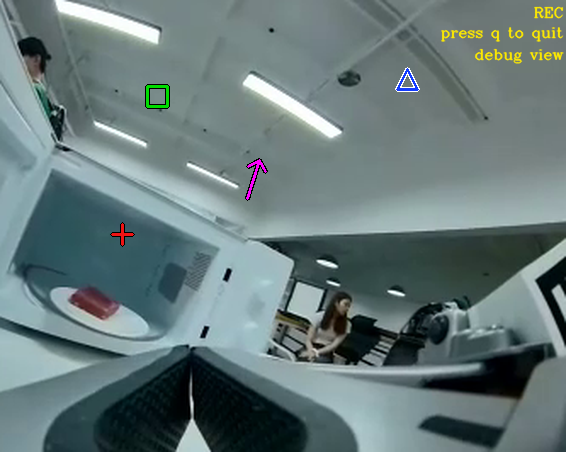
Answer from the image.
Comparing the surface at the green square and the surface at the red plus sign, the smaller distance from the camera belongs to the surface at the red plus sign.
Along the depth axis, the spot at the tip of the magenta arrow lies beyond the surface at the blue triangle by 268 cm.
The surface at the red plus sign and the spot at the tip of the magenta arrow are 519 cm apart.
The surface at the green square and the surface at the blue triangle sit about 413 cm from each other.
